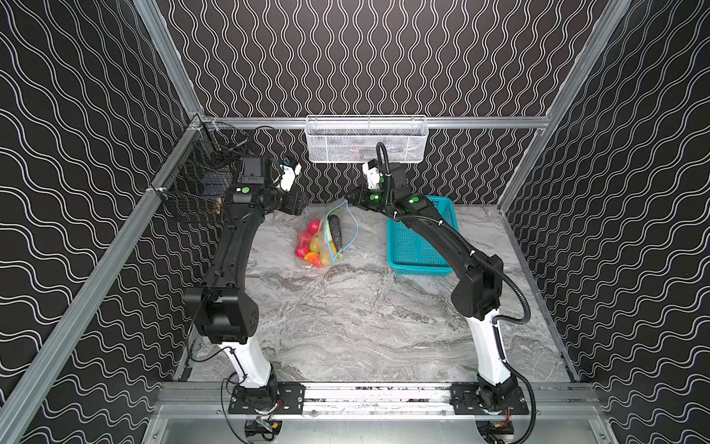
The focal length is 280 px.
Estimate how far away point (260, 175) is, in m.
0.62
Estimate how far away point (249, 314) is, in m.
0.51
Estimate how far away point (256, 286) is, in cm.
98.1
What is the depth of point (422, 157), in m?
0.94
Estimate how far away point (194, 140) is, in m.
0.87
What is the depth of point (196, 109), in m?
0.90
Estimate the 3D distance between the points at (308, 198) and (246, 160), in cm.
21.6
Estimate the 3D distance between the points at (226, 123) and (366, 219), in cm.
62.8
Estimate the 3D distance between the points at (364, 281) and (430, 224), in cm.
43.9
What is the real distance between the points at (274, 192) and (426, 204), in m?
0.38
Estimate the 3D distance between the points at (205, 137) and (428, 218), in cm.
80.4
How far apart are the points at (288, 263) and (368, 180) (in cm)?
47.0
